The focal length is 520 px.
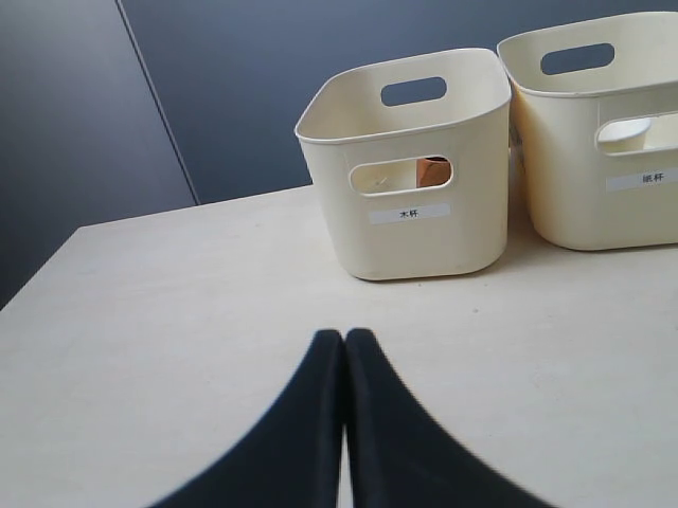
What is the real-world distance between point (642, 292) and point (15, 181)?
1118mm

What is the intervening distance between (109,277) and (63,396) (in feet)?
0.636

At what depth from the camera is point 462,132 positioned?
0.406 m

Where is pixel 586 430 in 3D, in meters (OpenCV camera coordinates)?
(0.151, 0.121, 0.320)

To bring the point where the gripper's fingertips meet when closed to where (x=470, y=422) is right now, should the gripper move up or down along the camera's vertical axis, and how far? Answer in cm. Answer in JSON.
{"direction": "down", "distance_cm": 9.3}

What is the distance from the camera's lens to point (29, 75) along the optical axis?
991mm

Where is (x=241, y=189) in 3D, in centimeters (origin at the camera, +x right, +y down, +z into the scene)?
(-20.5, -8.7, 111.5)

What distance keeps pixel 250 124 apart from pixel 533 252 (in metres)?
0.697

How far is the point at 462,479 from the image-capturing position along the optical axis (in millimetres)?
63

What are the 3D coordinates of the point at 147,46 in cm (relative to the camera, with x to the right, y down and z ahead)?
(-35.1, -34.3, 97.6)

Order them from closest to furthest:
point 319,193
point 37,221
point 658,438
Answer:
point 658,438
point 319,193
point 37,221

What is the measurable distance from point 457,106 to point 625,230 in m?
0.250

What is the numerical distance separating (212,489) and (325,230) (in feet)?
1.825

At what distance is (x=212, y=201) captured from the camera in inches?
44.32

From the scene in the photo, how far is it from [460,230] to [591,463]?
20.6 centimetres

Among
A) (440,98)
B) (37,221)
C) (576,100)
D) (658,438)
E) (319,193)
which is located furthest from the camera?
(37,221)

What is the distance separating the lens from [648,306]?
0.402 metres

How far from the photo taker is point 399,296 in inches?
18.63

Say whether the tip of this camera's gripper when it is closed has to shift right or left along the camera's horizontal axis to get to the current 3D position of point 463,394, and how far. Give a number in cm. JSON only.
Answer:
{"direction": "right", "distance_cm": 8.6}

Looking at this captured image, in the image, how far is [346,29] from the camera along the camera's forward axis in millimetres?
947

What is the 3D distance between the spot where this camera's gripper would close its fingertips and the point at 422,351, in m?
0.301

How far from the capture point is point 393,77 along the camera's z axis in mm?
624

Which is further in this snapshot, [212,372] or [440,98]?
[440,98]

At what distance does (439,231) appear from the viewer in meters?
0.455

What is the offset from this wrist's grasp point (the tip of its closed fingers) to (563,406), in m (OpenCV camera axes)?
(0.143, 0.082, 0.218)

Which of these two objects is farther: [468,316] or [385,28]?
[385,28]
